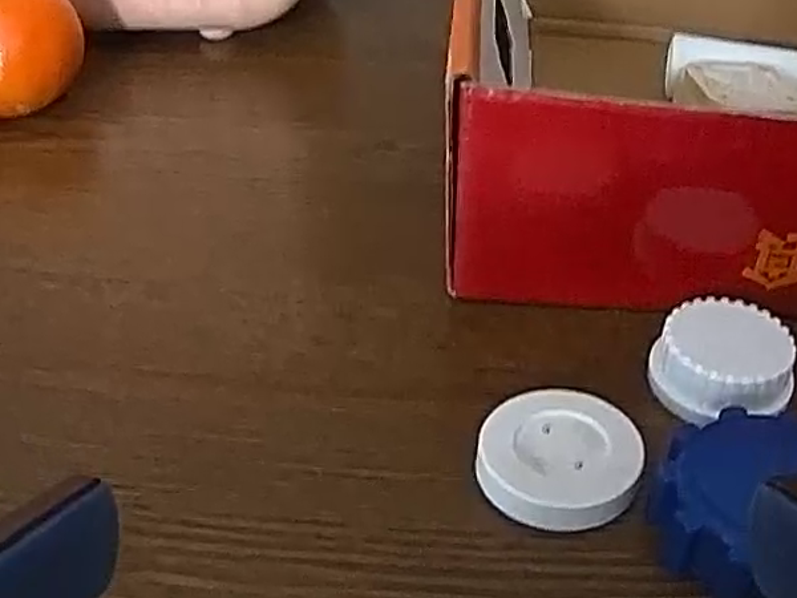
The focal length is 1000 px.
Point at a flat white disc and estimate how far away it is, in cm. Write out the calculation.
Position in the image: (555, 457)
Edges: (476, 446), (641, 476)
Size in the image = sqrt((641 - 476)^2 + (476 - 446)^2) = 168 px
Actual size ≈ 4.0 cm
Depth = focal length * actual size / size in the image = 1000 * 4.0 / 168 = 23.8 cm
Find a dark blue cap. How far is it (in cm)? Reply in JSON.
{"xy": [707, 485], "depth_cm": 21.4}
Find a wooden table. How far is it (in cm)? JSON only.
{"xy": [229, 285], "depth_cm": 29.9}
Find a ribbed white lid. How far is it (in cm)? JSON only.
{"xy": [721, 356], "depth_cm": 25.2}
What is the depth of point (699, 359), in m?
0.252
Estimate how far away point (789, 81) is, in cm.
38.8
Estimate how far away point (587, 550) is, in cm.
21.7
